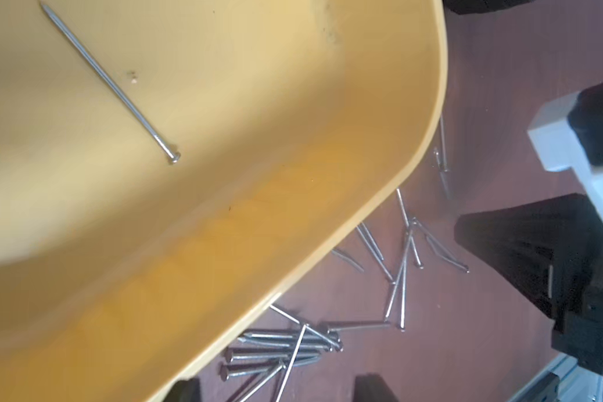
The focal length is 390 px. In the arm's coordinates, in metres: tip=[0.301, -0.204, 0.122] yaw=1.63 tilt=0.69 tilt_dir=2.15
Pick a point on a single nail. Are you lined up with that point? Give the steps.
Single nail: at (108, 85)
Where the gripper would land, going straight down: (165, 274)
Offset right in the picture ≈ -0.013 m
Offset up in the picture ≈ 0.073 m
Picture right, in the arm's axes = (cos(yaw), sin(yaw)) = (cos(1.63), sin(1.63)) = (-0.059, 0.998)
Picture up, in the arm's axes = (-sin(yaw), cos(yaw)) = (-0.998, -0.059)
Move = offset right × picture right + offset up × picture up = -0.013 × (-0.059, 0.998) + 0.073 × (-0.998, -0.059) = (-0.072, -0.017) m
Target = tip + move = (0.301, -0.204) + (-0.072, -0.017) = (0.229, -0.221) m
Distance to move = √((-0.072)² + (-0.017)²) = 0.074 m
Lined up (within 0.02 m)? 0.074 ≥ 0.02, so no
